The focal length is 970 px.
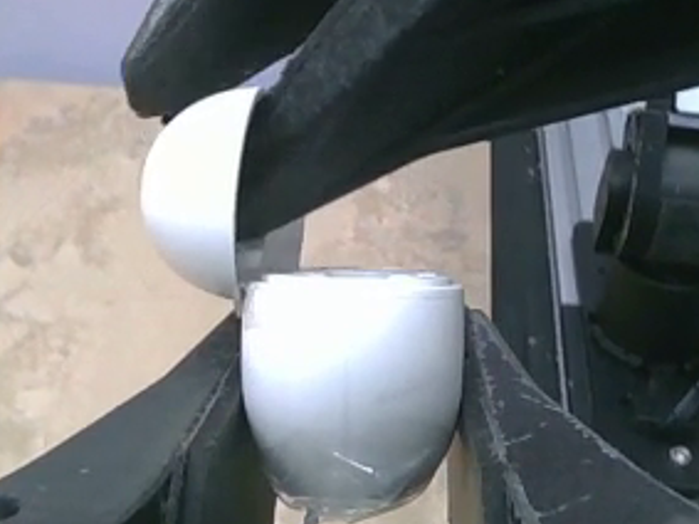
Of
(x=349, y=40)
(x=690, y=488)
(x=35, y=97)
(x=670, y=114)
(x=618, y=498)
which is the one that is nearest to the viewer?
(x=618, y=498)

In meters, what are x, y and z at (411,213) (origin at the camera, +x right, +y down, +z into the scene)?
(0.040, -0.031, 0.608)

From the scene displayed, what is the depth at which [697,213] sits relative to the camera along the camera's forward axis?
0.398m

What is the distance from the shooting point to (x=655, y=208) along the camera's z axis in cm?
40.0

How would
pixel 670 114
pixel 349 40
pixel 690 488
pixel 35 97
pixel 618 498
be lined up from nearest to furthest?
pixel 618 498, pixel 349 40, pixel 670 114, pixel 690 488, pixel 35 97

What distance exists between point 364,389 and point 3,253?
1.694 ft

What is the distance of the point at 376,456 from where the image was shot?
0.099 metres

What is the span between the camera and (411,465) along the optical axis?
0.101m

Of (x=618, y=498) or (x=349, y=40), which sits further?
(x=349, y=40)

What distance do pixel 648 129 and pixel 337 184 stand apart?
31.5 centimetres

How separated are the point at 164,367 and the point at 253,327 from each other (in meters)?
0.414

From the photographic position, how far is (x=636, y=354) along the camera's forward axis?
48.2 centimetres

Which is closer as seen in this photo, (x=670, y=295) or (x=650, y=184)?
(x=650, y=184)

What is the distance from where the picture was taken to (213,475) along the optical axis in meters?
0.091

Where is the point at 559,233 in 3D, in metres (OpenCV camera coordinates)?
(0.131, -0.018, 0.595)

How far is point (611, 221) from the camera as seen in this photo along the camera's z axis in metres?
0.433

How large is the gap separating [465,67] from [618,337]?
402 mm

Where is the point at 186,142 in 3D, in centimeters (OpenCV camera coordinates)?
(-1.8, -1.3, 10.6)

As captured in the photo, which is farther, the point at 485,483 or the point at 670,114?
the point at 670,114

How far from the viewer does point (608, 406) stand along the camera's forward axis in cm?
46.8

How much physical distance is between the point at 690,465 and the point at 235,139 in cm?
38.8

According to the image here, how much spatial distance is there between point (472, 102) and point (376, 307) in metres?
0.032

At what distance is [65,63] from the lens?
2.538 ft
